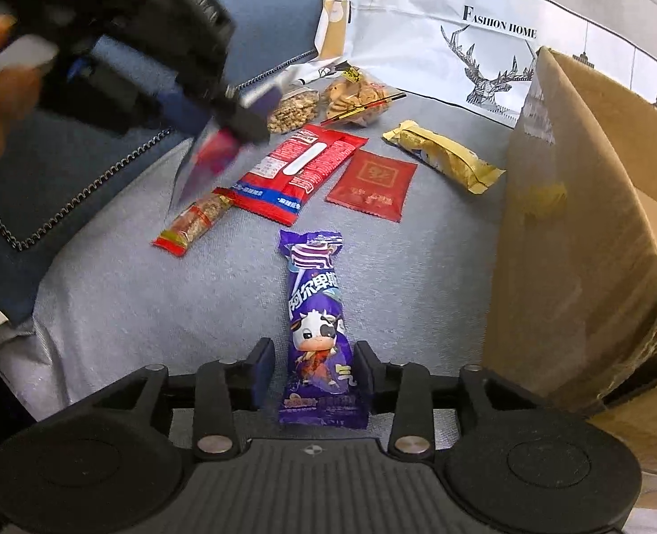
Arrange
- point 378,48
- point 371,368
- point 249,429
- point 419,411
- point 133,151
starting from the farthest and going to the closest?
1. point 378,48
2. point 133,151
3. point 249,429
4. point 371,368
5. point 419,411

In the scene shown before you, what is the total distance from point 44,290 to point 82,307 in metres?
0.040

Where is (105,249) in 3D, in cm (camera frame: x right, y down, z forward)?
(-15.6, -1.3, 19.7)

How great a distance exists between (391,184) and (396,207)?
0.024 metres

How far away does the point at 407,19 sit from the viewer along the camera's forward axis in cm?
43.5

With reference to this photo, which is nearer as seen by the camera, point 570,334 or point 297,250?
point 570,334

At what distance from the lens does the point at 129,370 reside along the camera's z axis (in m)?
0.153

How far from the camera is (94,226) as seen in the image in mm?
206

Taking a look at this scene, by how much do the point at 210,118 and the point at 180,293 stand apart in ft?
0.351

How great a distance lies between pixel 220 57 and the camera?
0.319ft

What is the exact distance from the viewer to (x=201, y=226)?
0.216 m

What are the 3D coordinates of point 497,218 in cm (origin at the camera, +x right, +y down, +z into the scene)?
(13.8, -3.9, 24.6)

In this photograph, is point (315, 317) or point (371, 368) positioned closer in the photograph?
point (371, 368)

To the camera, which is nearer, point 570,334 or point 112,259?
point 570,334

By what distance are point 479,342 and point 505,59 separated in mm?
476

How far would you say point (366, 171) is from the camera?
257mm

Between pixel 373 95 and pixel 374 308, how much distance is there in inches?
8.28

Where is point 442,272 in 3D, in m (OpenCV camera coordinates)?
(0.075, 0.004, 0.209)

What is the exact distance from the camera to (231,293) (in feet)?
0.622

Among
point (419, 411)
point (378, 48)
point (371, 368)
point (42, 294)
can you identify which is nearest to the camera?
point (419, 411)

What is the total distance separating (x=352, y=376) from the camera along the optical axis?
0.125 m

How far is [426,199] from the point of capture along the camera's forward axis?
254 millimetres

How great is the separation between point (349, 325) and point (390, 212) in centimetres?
9.7
